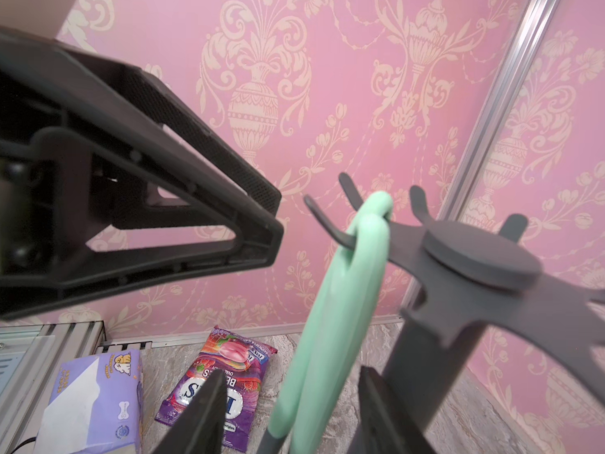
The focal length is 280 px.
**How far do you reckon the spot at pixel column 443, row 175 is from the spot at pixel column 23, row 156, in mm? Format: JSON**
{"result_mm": 683}

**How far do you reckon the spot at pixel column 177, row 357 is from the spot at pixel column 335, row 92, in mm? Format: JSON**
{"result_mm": 508}

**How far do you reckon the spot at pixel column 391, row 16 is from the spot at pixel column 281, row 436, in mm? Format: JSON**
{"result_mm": 533}

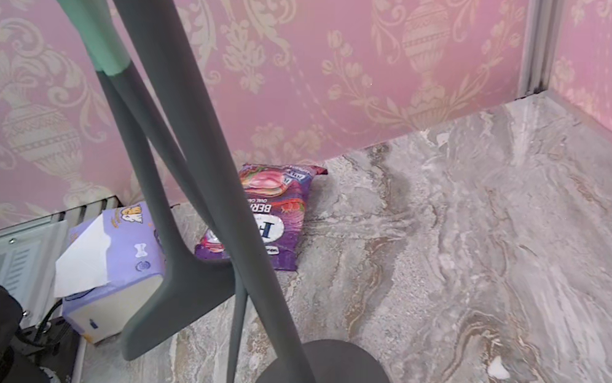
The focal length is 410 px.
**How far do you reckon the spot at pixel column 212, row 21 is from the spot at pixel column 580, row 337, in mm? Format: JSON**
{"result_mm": 553}

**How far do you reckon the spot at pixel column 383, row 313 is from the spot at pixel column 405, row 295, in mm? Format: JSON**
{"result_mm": 31}

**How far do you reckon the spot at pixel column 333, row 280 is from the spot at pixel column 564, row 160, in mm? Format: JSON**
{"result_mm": 356}

